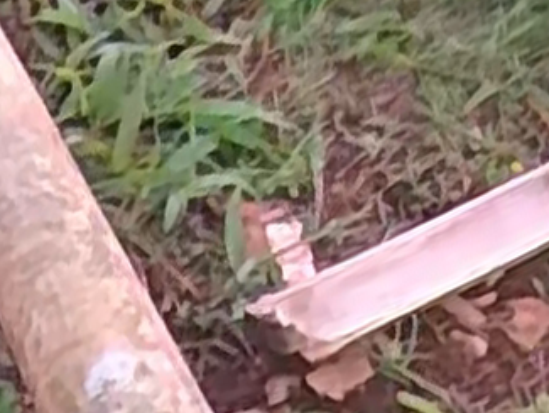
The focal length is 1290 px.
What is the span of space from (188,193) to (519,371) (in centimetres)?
22.9

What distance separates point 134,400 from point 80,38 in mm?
445

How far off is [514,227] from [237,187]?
17.9 cm

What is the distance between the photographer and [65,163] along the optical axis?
27.25 inches

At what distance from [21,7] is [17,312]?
0.395m

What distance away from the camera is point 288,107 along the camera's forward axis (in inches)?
35.58

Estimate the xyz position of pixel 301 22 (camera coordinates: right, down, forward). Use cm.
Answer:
(2.0, -13.8, 97.3)

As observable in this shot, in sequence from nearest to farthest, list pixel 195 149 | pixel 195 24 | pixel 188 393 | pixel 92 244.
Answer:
pixel 188 393, pixel 92 244, pixel 195 149, pixel 195 24

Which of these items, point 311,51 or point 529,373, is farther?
point 311,51

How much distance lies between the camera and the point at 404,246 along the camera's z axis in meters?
0.800

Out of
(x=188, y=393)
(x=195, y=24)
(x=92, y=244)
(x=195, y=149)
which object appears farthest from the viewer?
(x=195, y=24)

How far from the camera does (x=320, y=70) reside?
37.19 inches

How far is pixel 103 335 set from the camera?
1.906 feet

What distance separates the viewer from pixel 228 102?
892 millimetres

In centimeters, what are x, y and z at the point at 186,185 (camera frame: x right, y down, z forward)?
(-5.6, -1.3, 81.7)

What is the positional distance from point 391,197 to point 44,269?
0.319 m

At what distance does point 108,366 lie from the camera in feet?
1.849

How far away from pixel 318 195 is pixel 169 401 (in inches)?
12.63

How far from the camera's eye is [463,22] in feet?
3.327

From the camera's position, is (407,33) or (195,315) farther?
(407,33)

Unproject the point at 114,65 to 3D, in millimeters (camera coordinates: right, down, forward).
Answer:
(-113, -99, 899)

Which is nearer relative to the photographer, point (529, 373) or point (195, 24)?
point (529, 373)

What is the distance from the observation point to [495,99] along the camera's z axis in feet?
3.120
